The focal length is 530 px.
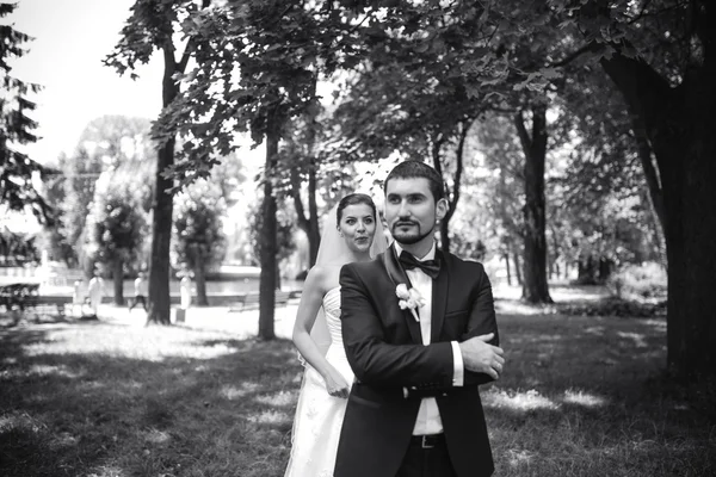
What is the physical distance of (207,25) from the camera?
5.61m

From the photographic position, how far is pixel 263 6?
561 centimetres

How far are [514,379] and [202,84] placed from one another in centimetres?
662

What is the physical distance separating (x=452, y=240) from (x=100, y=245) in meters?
31.9

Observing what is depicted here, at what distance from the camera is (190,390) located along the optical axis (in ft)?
27.0

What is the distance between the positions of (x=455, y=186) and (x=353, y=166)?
8.60 m

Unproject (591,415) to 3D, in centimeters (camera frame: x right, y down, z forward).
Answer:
(297, 226, 673)

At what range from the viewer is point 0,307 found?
26609 millimetres

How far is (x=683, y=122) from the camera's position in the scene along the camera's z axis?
25.0 feet

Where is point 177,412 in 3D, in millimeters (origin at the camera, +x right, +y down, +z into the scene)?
(-2451, 2354, 7160)

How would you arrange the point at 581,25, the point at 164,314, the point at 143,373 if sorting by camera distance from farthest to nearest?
the point at 164,314 → the point at 143,373 → the point at 581,25

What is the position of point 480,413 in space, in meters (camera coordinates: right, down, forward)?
(0.57, 0.82, 2.47)

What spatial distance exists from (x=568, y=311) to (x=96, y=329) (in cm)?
1633

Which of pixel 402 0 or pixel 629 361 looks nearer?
pixel 402 0

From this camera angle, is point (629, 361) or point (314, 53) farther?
point (629, 361)

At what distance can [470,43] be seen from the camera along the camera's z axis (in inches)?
261

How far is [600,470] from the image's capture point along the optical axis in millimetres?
5047

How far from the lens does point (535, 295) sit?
2238 centimetres

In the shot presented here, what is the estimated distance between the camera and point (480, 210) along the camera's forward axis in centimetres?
3550

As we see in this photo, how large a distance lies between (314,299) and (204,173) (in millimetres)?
2656

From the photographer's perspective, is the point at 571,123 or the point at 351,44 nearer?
the point at 351,44

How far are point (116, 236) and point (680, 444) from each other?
103 feet

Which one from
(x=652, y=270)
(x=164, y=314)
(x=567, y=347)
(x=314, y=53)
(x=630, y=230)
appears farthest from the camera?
(x=630, y=230)
